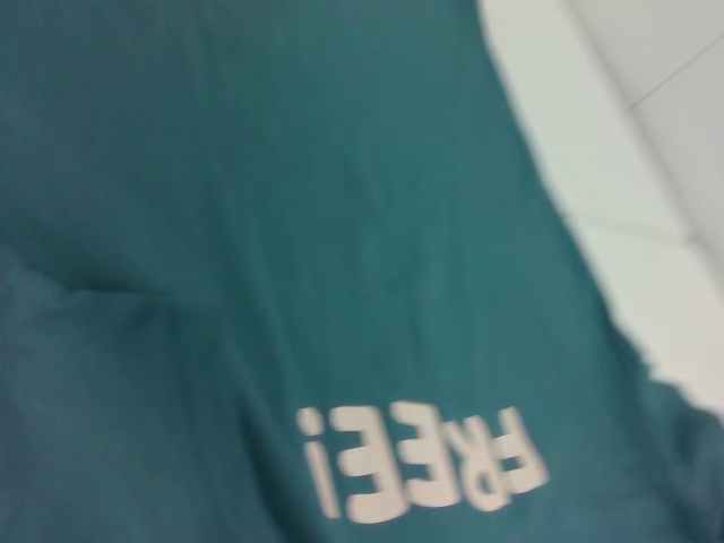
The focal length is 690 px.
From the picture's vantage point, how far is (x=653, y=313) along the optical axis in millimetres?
632

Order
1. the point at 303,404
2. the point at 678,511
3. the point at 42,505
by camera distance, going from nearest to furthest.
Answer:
1. the point at 42,505
2. the point at 303,404
3. the point at 678,511

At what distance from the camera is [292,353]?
32.9cm

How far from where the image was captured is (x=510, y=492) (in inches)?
15.01

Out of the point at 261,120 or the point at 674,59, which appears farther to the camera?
the point at 674,59

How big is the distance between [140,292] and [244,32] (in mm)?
224

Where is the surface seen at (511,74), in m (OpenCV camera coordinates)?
(0.162, -0.208, 0.713)

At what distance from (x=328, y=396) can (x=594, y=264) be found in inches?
14.09

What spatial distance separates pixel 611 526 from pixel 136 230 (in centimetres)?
32.7

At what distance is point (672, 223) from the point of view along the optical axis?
804 millimetres

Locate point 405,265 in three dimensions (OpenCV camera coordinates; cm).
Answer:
(3.1, -0.7, 42.5)

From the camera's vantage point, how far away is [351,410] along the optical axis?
0.336 m

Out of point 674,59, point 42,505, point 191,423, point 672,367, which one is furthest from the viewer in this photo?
point 674,59

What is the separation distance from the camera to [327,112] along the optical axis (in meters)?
0.456

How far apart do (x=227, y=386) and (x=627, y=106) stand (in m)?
0.774

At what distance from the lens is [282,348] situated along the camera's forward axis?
32.5 centimetres

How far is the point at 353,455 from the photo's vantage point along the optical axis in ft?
1.059

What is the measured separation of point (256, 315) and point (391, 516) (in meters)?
0.112

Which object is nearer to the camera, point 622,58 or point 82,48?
point 82,48

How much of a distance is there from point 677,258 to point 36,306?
2.236 ft

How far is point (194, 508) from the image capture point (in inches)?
10.08

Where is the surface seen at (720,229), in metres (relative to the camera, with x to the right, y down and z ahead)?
(0.424, -0.054, 0.809)

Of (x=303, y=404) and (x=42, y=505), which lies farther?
(x=303, y=404)
